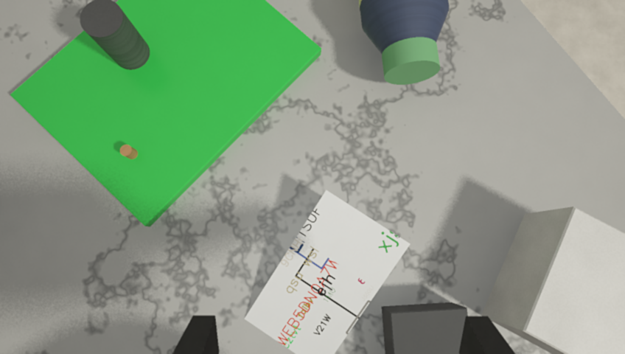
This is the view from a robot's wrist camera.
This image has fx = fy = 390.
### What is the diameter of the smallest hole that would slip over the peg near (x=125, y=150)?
6 millimetres.

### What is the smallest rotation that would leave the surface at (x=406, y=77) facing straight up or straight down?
90 degrees.

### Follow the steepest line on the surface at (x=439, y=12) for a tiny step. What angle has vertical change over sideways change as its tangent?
50 degrees.

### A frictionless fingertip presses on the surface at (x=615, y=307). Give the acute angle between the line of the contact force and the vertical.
0 degrees.

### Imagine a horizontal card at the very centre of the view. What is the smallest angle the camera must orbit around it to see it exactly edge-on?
80 degrees.

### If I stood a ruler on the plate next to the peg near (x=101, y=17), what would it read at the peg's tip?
36 millimetres.

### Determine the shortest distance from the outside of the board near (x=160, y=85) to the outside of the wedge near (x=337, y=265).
60 millimetres.

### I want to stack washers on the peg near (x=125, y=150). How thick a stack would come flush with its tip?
8 millimetres.

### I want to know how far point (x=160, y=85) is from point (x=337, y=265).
143 millimetres.

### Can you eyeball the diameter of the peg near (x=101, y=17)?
21 millimetres.

